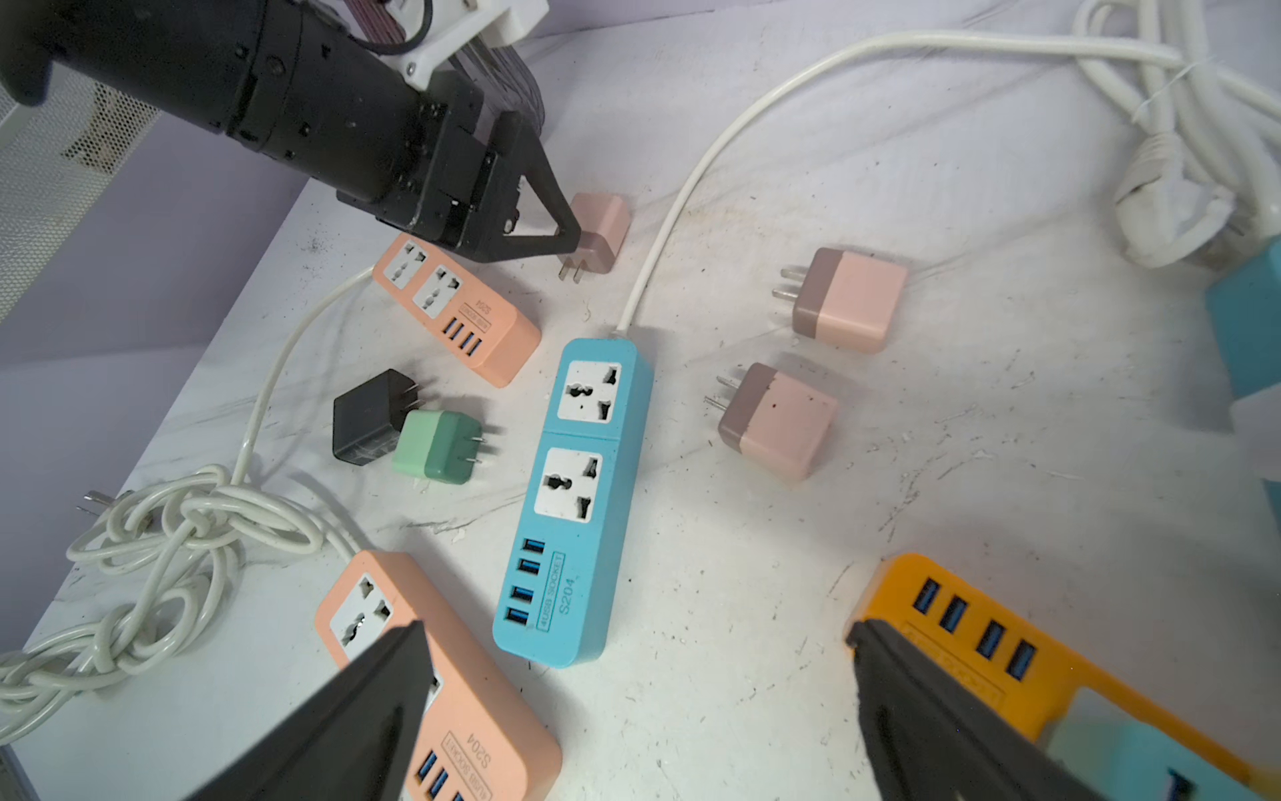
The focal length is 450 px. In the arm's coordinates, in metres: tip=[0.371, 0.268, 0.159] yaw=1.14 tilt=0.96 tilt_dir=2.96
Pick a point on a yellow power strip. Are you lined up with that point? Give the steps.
Yellow power strip: pixel (971, 639)
Spot straight below the gripper: (731, 638)
Error right in the image ~ 0.091 m
Error up in the image ~ 0.001 m
Image right, in the arm's axes = (cos(yaw), sin(yaw)) = (cos(1.14), sin(1.14)) = (0.418, 0.909)
Image up, in the arm's axes = (-sin(yaw), cos(yaw)) = (-0.909, 0.418)
Move = error right * image right + error up * image up = 0.091 * (0.418, 0.909) + 0.001 * (-0.909, 0.418) = (0.037, 0.083) m
Goal = tip + move = (0.371, 0.268) + (0.037, 0.083) = (0.408, 0.351) m
Distance to move = sqrt(0.037**2 + 0.083**2) = 0.091 m
Lined up (within 0.02 m)? 0.091 >= 0.02, so no
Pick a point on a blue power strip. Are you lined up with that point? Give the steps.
Blue power strip: pixel (581, 500)
Spot straight below the gripper: (731, 638)
Error right in the image ~ -0.068 m
Error up in the image ~ 0.059 m
Image right, in the arm's axes = (cos(yaw), sin(yaw)) = (cos(1.14), sin(1.14)) = (0.418, 0.909)
Image up, in the arm's axes = (-sin(yaw), cos(yaw)) = (-0.909, 0.418)
Move = error right * image right + error up * image up = -0.068 * (0.418, 0.909) + 0.059 * (-0.909, 0.418) = (-0.082, -0.037) m
Goal = tip + move = (0.371, 0.268) + (-0.082, -0.037) = (0.289, 0.231) m
Distance to move = sqrt((-0.082)**2 + (-0.037)**2) = 0.090 m
Lined up (within 0.02 m)? 0.090 >= 0.02, so no
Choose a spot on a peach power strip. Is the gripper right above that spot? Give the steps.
Peach power strip: pixel (458, 312)
Spot straight below the gripper: (731, 638)
Error right in the image ~ -0.168 m
Error up in the image ~ 0.187 m
Image right, in the arm's axes = (cos(yaw), sin(yaw)) = (cos(1.14), sin(1.14)) = (0.418, 0.909)
Image up, in the arm's axes = (-sin(yaw), cos(yaw)) = (-0.909, 0.418)
Move = error right * image right + error up * image up = -0.168 * (0.418, 0.909) + 0.187 * (-0.909, 0.418) = (-0.240, -0.075) m
Goal = tip + move = (0.371, 0.268) + (-0.240, -0.075) = (0.131, 0.193) m
Distance to move = sqrt((-0.240)**2 + (-0.075)**2) = 0.251 m
Lined up (within 0.02 m)? 0.251 >= 0.02, so no
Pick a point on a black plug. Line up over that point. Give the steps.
Black plug: pixel (363, 415)
Spot straight below the gripper: (731, 638)
Error right in the image ~ -0.239 m
Error up in the image ~ 0.126 m
Image right, in the arm's axes = (cos(yaw), sin(yaw)) = (cos(1.14), sin(1.14)) = (0.418, 0.909)
Image up, in the arm's axes = (-sin(yaw), cos(yaw)) = (-0.909, 0.418)
Move = error right * image right + error up * image up = -0.239 * (0.418, 0.909) + 0.126 * (-0.909, 0.418) = (-0.214, -0.165) m
Goal = tip + move = (0.371, 0.268) + (-0.214, -0.165) = (0.157, 0.103) m
Distance to move = sqrt((-0.214)**2 + (-0.165)**2) = 0.270 m
Lined up to begin with (within 0.02 m)? 0.270 >= 0.02, so no
